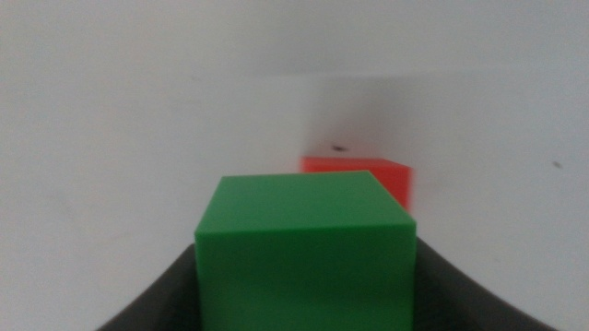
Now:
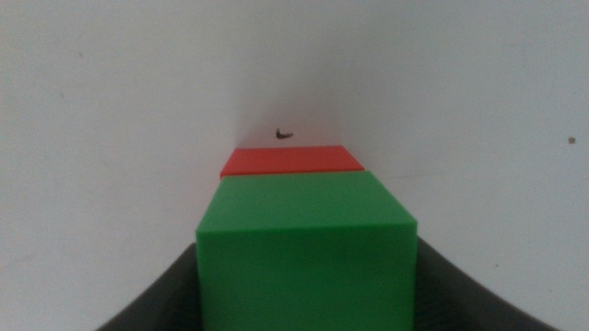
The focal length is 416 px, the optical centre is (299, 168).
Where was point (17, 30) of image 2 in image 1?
[146, 57]
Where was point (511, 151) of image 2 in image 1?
[511, 170]
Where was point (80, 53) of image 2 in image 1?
[193, 78]
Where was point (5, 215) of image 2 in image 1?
[117, 199]
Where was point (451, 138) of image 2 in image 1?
[467, 158]
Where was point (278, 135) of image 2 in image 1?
[337, 149]
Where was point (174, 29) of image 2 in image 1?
[265, 65]
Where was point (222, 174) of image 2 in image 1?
[309, 168]
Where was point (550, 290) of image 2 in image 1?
[541, 284]
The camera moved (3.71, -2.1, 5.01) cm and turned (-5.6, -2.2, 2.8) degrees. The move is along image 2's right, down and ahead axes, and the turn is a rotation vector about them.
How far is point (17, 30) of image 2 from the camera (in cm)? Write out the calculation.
Match in image 1: (146, 57)
Lens distortion: small
Without the rotation = (146, 57) rotated by (5.6, 2.2, -2.8) degrees = (153, 21)
Disparity in x = 153 - 17 = 136 px
Pixels from centre = 153 - 299 = -146 px
Depth = (focal length × move right - pixels from centre × move ahead) / disparity = (416 × 3.71 - (-146) × 5.01) / 136 = (1543.36 - (-731.46)) / 136 = 2274.82 / 136 = 16.7 cm
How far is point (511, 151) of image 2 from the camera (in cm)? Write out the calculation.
Match in image 1: (511, 170)
Lens distortion: small
Without the rotation = (511, 170) rotated by (5.6, 2.2, -2.8) degrees = (532, 118)
Disparity in y = 118 - 151 = -33 px
Pixels from centre = 118 - 168 = -50 px
Depth = (focal length × move down - pixels from centre × move ahead) / disparity = (416 × (-2.1) - (-50) × 5.01) / (-33) = (-873.6 - (-250.5)) / (-33) = -623.1 / (-33) = 18.9 cm
